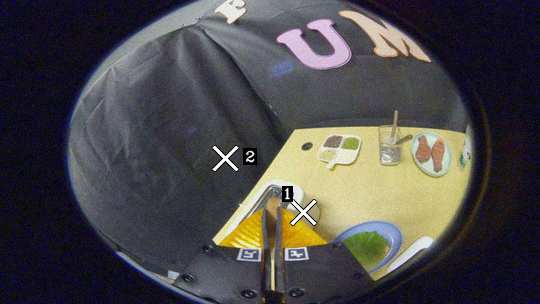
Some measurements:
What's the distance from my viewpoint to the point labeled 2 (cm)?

approx. 71.4 cm

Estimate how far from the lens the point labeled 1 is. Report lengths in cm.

approx. 26.3 cm

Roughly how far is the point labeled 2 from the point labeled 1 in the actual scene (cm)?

approx. 56.4 cm

